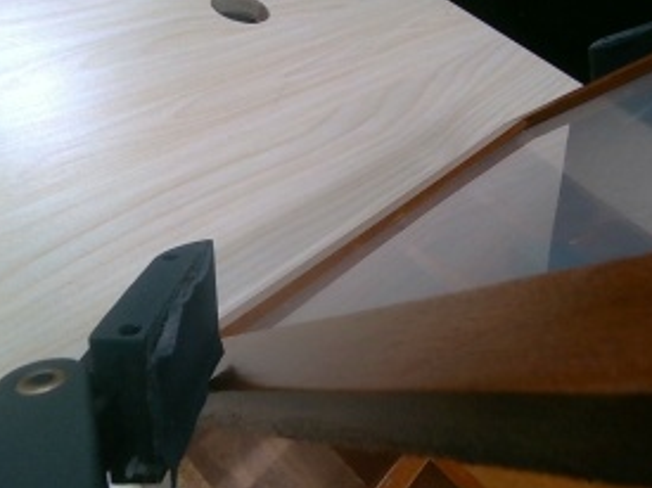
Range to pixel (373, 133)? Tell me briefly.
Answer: Roughly 36.5 cm.
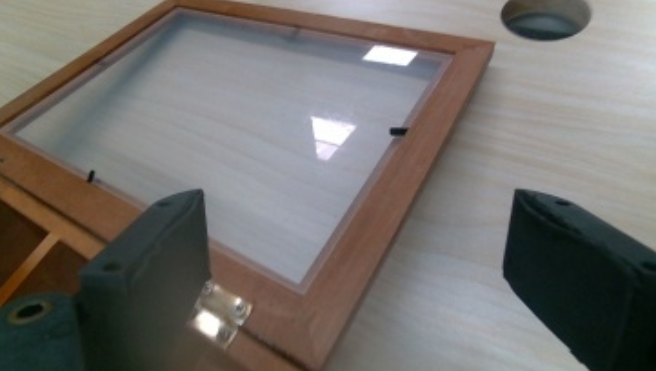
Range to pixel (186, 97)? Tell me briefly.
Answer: Roughly 27.6 cm.
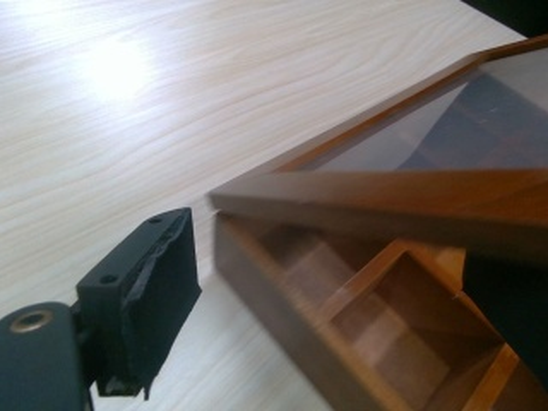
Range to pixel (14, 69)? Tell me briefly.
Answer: Roughly 28.7 cm.
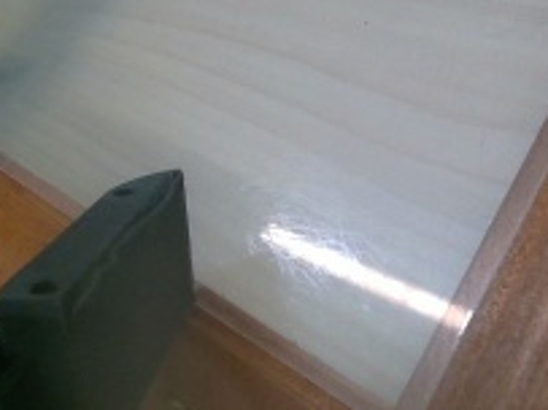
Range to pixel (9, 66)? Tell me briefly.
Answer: Roughly 26.7 cm.
